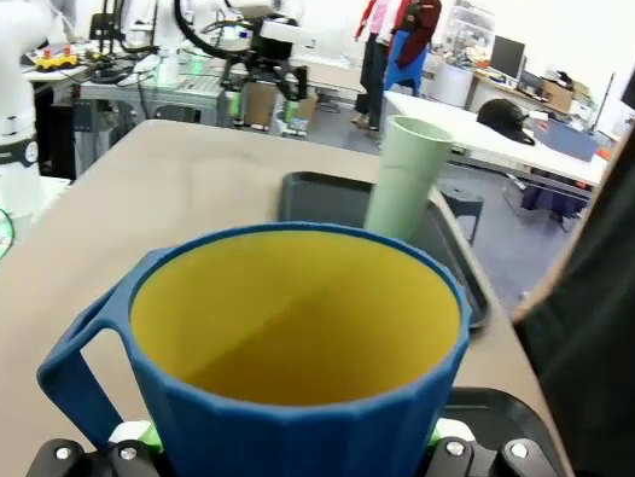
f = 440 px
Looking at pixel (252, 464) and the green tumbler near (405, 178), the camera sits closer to pixel (252, 464).
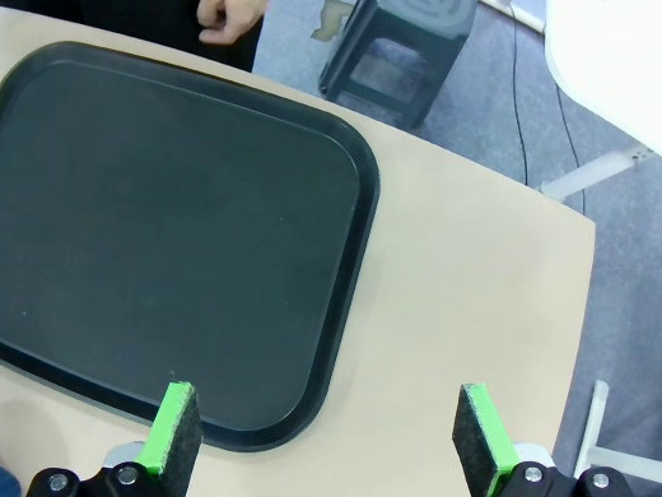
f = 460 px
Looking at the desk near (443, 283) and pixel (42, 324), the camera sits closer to pixel (42, 324).
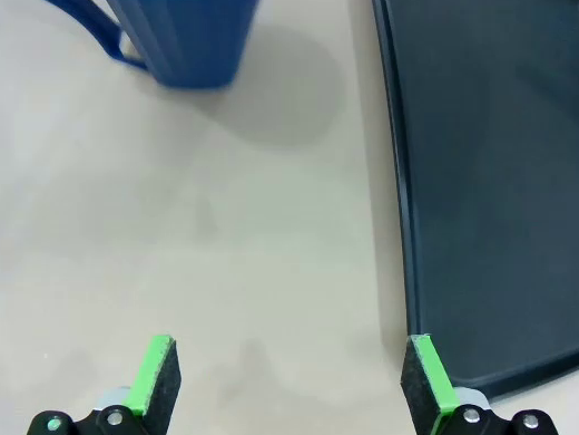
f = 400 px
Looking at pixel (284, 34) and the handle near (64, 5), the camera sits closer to the handle near (64, 5).
